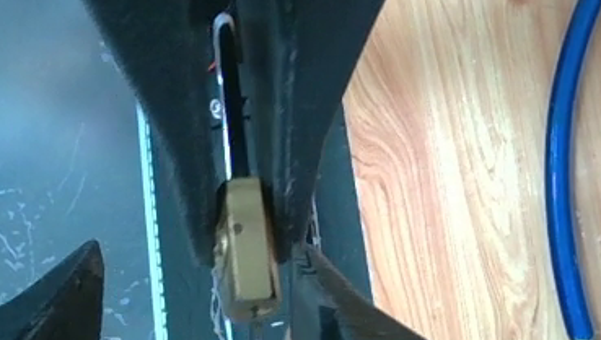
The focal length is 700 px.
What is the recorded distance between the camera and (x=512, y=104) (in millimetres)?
393

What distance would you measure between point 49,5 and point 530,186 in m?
0.438

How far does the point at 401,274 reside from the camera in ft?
1.344

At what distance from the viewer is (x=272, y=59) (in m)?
0.126

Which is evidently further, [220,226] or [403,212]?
[403,212]

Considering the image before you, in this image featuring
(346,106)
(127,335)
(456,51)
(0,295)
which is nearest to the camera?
(456,51)

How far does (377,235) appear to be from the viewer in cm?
42.1

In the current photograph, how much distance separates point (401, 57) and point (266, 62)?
0.311m

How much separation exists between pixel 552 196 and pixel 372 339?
0.296 metres

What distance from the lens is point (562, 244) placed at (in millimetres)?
361

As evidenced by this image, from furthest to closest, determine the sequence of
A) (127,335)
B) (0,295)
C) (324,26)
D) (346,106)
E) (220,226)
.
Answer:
(0,295) → (127,335) → (346,106) → (220,226) → (324,26)

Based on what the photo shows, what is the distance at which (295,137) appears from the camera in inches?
5.27

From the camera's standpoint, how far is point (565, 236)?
0.361m

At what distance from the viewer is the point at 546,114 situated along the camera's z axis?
38.3cm

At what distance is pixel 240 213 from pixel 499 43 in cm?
29.6

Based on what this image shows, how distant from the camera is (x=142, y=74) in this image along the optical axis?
0.115 metres

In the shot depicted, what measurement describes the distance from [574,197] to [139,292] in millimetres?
298

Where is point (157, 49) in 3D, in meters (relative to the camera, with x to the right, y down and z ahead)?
(-0.023, -0.019, 0.111)

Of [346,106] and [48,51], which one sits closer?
[346,106]

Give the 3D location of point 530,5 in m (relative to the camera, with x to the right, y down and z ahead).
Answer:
(0.124, -0.090, 0.396)

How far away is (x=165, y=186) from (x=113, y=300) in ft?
0.316

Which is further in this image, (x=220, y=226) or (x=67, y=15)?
(x=67, y=15)

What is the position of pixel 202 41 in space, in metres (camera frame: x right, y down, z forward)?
(-0.016, -0.021, 0.115)
